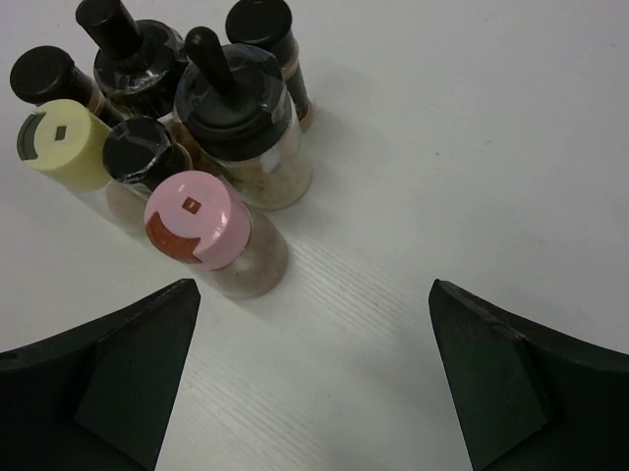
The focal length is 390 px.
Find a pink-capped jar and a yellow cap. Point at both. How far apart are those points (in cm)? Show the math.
Pink-capped jar: pixel (198, 223), depth ≈ 19.1 cm
Yellow cap: pixel (62, 137), depth ≈ 21.7 cm
Offset across the image ≈ 9.8 cm
Depth offset = 21.7 − 19.1 = 2.6 cm
Total distance = √(offset across the image² + depth offset²) = √(9.8² + 2.6²) = 10.1 cm
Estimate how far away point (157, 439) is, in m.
0.114
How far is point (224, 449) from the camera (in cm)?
25.9
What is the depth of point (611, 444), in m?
0.059
